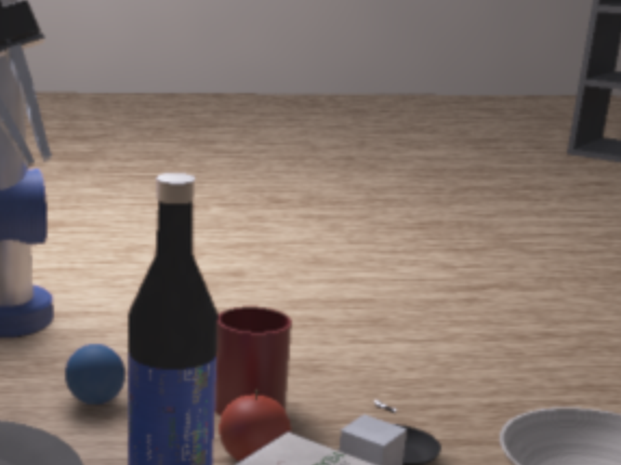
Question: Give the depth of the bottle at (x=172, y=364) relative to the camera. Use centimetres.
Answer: Approximately 80.9 cm.

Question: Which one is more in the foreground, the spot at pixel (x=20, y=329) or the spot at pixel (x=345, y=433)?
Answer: The spot at pixel (x=345, y=433).

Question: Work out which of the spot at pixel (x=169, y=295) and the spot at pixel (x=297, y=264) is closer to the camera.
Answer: The spot at pixel (x=169, y=295).

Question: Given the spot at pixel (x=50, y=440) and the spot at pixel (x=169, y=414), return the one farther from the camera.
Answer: The spot at pixel (x=50, y=440).

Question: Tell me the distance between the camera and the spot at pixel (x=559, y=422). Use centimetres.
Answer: Approximately 104.2 cm.

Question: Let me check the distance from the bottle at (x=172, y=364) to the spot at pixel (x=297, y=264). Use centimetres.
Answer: Approximately 78.0 cm.

